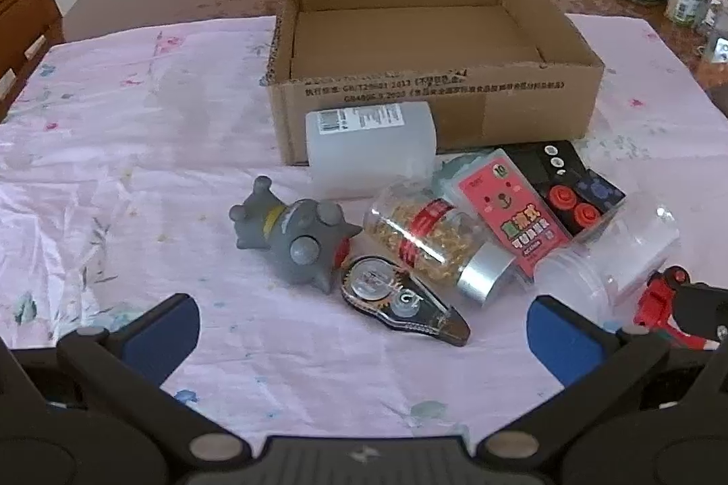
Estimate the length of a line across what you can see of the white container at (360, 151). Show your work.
True size ≈ 8.3 cm
Opposite edges: (307, 157), (436, 144)
Size in pixels = √((436 − 307)² + (157 − 144)²) = 130 px
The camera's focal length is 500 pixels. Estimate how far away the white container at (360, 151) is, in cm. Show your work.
Distance = focal length × true size / size in pixels = 500 × 8.3 / 130 = 31.9 cm
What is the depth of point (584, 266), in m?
0.26
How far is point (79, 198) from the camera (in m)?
0.35
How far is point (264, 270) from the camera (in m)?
0.32
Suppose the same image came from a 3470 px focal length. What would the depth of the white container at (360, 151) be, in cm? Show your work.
Distance = focal length × true size / size in pixels = 3470 × 8.3 / 130 = 221.5 cm
